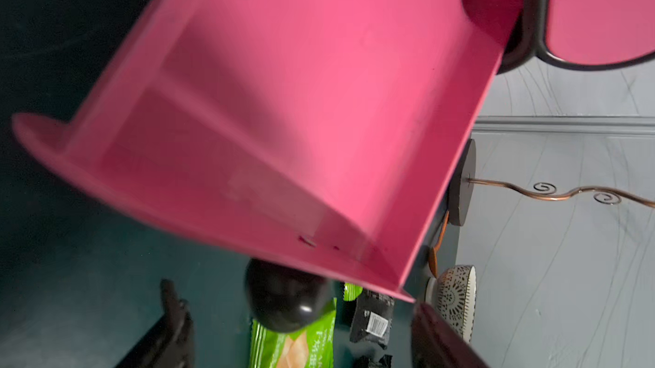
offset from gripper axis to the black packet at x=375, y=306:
6.2 centimeters right, 15.2 centimeters down.
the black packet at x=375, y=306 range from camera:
27.2 centimeters.
